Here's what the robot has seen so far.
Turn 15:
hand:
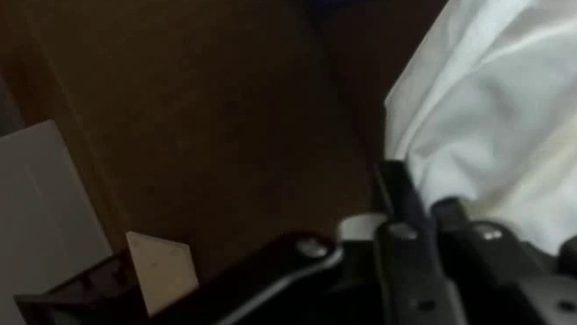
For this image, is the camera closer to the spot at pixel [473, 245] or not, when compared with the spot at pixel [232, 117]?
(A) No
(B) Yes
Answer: (B)
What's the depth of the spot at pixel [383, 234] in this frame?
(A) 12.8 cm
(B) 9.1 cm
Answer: (A)
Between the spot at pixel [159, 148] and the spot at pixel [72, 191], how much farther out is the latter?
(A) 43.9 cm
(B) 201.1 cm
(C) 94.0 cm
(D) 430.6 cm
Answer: (B)
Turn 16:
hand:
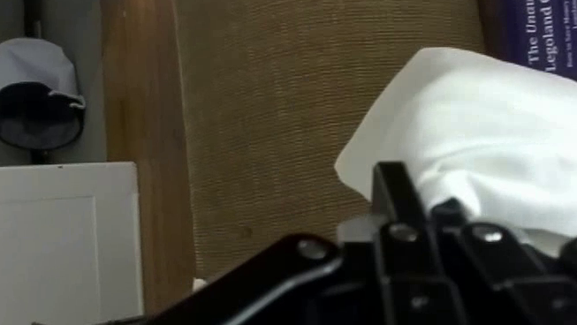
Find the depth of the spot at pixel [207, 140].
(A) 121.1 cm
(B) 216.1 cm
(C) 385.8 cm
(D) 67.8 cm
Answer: (D)
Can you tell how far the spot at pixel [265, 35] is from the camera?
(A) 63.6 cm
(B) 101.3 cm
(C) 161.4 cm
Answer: (A)
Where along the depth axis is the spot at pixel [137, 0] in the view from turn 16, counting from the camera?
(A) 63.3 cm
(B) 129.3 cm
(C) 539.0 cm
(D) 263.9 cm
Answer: (D)
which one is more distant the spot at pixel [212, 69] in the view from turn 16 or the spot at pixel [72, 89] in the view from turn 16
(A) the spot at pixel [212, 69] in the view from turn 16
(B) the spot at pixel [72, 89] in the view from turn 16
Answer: (B)
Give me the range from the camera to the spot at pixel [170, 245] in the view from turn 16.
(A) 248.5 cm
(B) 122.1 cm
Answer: (A)
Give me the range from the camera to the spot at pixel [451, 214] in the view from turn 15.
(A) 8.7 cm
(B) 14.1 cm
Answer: (B)
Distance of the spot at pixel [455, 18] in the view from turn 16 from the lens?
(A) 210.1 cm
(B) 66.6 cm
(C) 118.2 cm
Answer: (B)
